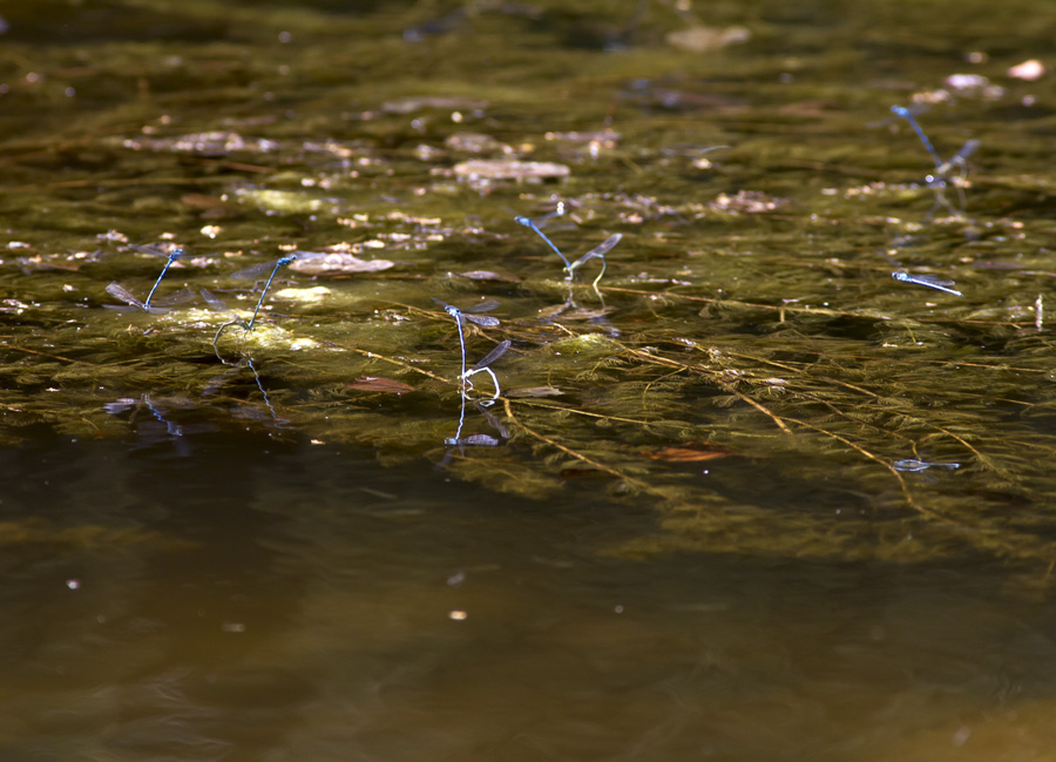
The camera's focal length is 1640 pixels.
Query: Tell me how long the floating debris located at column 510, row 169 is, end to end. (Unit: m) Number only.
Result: 0.060
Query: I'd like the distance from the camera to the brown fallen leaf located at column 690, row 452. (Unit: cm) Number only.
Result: 55.2
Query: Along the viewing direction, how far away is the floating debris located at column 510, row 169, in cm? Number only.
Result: 84.8
